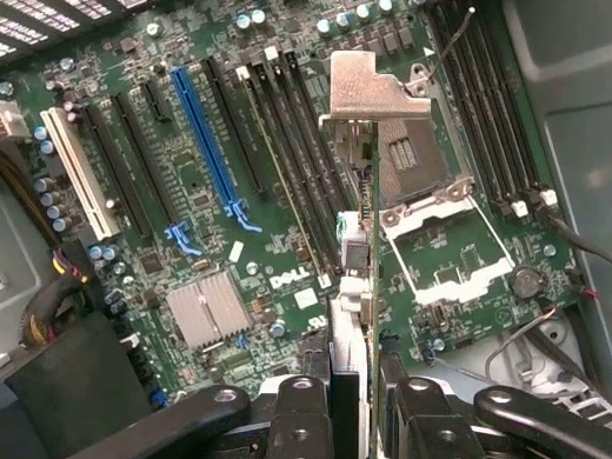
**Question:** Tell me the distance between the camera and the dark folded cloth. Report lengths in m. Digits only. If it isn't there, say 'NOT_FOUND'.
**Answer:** NOT_FOUND

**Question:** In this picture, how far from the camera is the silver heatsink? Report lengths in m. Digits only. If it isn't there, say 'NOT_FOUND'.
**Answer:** 0.309

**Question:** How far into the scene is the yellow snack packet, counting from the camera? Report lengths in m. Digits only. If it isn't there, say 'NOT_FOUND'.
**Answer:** NOT_FOUND

